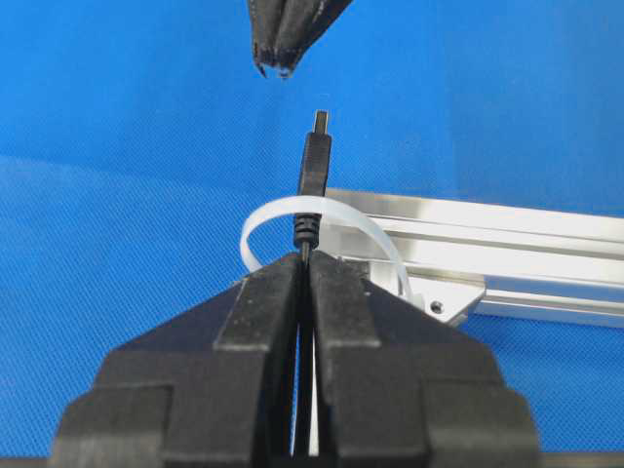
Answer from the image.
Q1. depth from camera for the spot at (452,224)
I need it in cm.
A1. Somewhere near 21.2 centimetres.

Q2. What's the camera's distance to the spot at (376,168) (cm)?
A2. Estimated at 26.3 centimetres.

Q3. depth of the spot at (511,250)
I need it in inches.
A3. Roughly 8.2 inches.

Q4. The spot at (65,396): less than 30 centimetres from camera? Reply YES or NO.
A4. YES

